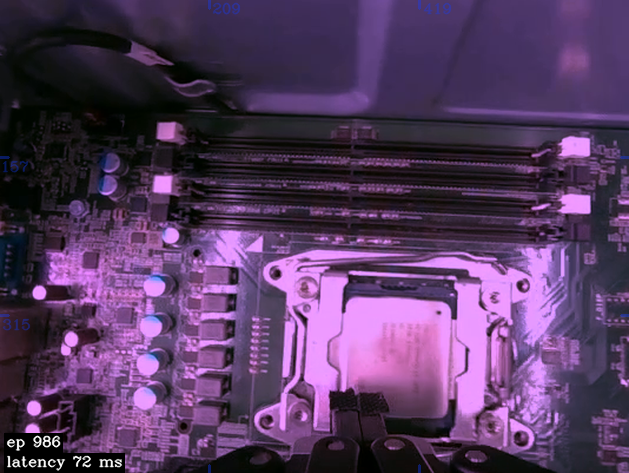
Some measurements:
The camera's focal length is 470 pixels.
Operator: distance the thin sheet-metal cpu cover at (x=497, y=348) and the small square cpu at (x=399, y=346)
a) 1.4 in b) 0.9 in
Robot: a) 1.4 in
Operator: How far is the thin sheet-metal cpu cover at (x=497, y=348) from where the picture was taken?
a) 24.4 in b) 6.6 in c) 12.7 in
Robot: b) 6.6 in
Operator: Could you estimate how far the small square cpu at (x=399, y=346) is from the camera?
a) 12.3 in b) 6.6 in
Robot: b) 6.6 in
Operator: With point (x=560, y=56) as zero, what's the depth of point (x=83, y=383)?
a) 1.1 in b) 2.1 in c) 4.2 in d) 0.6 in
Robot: b) 2.1 in
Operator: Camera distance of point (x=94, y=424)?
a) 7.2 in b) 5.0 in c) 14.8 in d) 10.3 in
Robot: a) 7.2 in
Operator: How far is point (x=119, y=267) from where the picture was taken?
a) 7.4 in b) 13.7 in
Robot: a) 7.4 in
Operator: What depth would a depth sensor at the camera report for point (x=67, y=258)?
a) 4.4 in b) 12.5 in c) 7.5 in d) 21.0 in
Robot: c) 7.5 in
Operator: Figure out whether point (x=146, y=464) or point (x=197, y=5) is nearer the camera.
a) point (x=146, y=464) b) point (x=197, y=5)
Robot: b) point (x=197, y=5)
